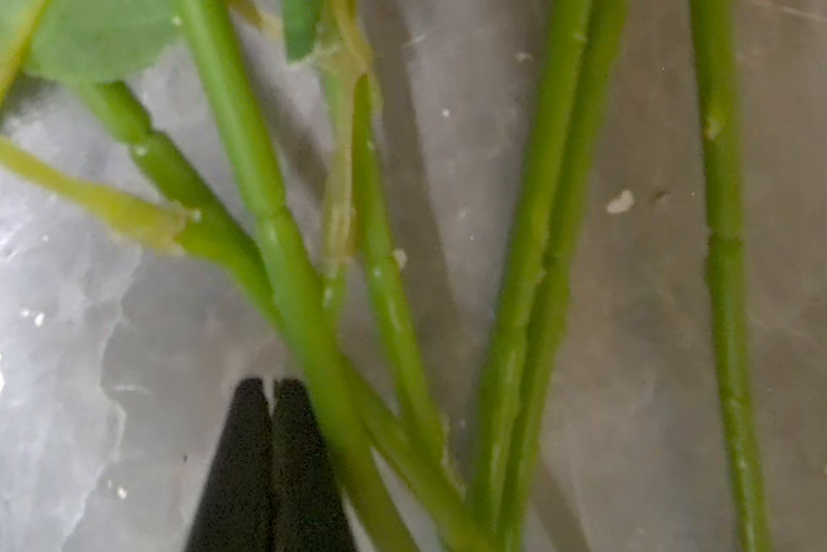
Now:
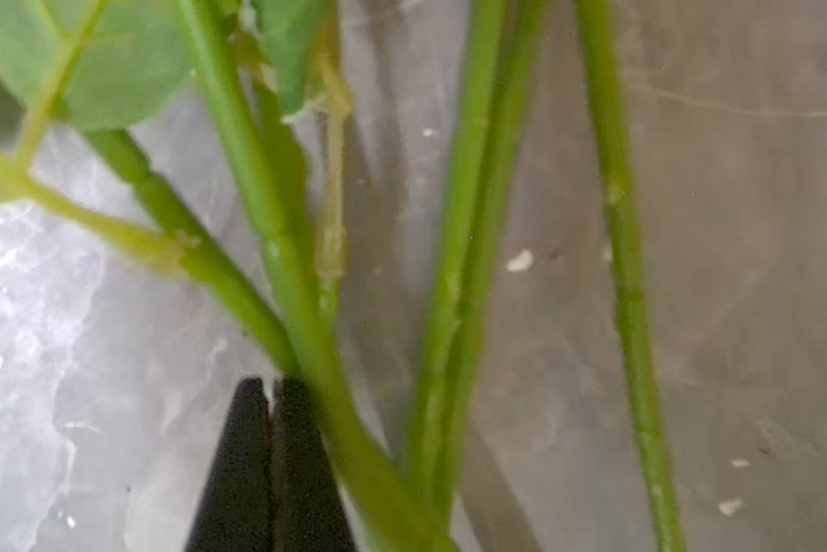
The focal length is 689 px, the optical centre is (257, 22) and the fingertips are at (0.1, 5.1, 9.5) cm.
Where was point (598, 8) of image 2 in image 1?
out of view
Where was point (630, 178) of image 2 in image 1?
[735, 109]
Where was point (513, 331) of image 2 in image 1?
[609, 279]
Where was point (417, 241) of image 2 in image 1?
[506, 181]
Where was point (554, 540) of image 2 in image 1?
[647, 506]
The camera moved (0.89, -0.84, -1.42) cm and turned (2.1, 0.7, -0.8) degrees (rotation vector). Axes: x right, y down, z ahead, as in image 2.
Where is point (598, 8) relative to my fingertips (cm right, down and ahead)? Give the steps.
In image 1: out of view, so can't triangulate
Depth ≈ 11.4 cm
Right of the camera = (x − centre x) × depth / focal length = (598 − 257) × 11.4 / 689 = 5.6 cm
Down from the camera = (y − centre y) × depth / focal length = (8 − 22) × 11.4 / 689 = -0.2 cm
Offset = (right, down, depth) − fingertips = (5.6, -0.2, 11.4) − (0.1, 5.1, 9.5) = (5.5, -5.3, 1.9) cm
Would the fingertips close on that exact spot? no
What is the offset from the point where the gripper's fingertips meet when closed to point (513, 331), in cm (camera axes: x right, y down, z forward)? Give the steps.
In image 1: (609, 279)
Lens distortion: small
With the camera's turn undone = (609, 279) rotated by (-2.1, -0.7, 0.8) degrees = (600, 311)
Disparity in x = 600 − 513 = 87 px
Pixels from centre = 600 − 257 = 343 px
Depth = (focal length × move right − pixels from centre × move ahead) / disparity = (689 × 0.89 − 343 × (-1.42)) / 87 = (613.21 − (-487.06)) / 87 = 1100.27 / 87 = 12.6 cm
Right of the camera ≈ 4.7 cm
Down from the camera ≈ 5.3 cm
Offset = (right, down, depth) − fingertips = (4.7, 5.3, 12.6) − (0.1, 5.1, 9.5) = (4.6, 0.2, 3.1) cm
Would the fingertips close on that exact spot? no
